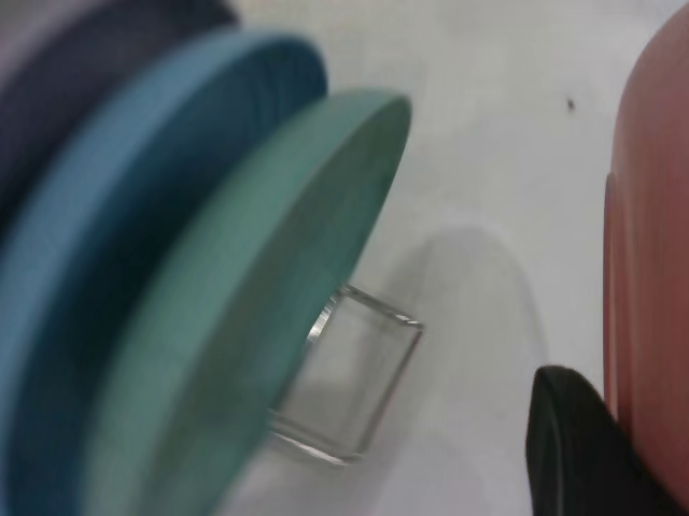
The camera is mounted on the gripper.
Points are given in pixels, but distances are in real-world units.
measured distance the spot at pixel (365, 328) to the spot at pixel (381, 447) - 6 cm
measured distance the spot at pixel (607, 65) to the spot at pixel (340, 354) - 23 cm
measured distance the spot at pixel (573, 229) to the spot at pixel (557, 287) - 4 cm
